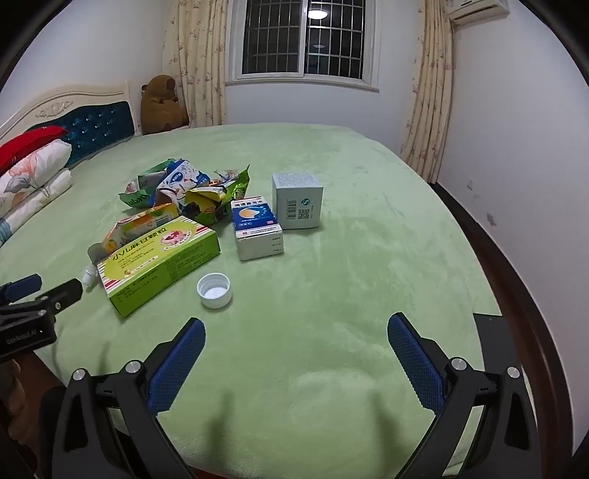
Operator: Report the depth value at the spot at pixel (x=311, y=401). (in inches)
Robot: Approx. 5.3 inches
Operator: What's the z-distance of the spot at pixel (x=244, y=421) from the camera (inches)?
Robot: Approx. 4.8 inches
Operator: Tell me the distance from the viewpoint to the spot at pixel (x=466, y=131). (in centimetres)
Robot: Approx. 135.2 centimetres
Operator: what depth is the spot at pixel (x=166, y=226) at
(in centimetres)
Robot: Approx. 25.3 centimetres
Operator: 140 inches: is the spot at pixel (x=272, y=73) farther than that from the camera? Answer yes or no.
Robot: No
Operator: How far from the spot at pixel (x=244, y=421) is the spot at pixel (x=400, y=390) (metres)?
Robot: Approx. 0.116 metres
